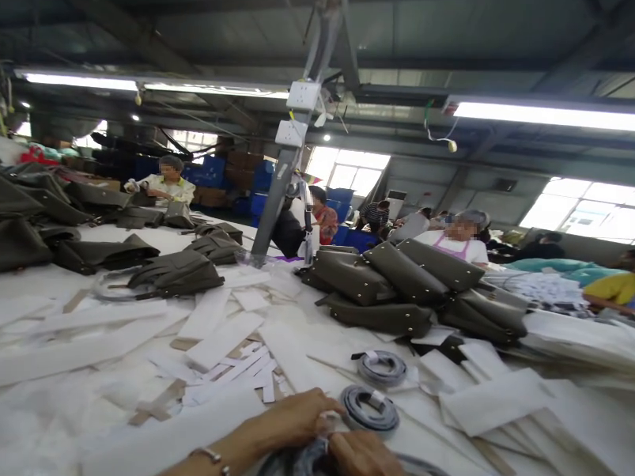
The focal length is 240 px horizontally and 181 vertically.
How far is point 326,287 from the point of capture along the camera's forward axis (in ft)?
2.77

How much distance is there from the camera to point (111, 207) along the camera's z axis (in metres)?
1.26

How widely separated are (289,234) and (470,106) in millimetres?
1052

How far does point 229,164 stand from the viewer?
7.31 m

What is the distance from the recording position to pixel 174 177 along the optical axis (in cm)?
214.3

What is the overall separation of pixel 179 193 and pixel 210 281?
1985mm

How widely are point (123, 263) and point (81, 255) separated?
146 mm

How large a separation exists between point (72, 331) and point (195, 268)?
305 mm

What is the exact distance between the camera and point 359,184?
7.91 m

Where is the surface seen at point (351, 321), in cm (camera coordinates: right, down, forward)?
(9.7, 32.5, 70.9)

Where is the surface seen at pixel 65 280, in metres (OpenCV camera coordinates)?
(-0.745, 0.166, 0.640)

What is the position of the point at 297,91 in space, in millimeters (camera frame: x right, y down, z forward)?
(-64, -573, 738)

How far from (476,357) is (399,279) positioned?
11.29 inches

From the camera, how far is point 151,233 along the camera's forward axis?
1286 mm

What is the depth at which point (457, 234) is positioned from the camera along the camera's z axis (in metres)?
1.90

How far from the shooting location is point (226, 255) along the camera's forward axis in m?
1.08

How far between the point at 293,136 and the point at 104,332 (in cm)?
84.1

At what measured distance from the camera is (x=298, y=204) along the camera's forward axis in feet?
3.14
